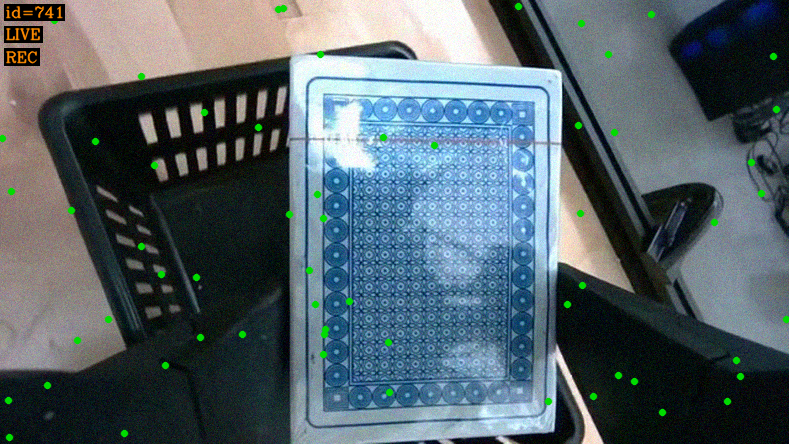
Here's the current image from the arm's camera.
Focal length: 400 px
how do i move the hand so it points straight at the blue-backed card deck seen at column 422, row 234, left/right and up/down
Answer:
0.003 meters left, 0.017 meters up
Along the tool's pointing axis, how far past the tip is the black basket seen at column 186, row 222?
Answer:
0.049 meters
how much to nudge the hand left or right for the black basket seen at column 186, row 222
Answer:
0.090 meters left
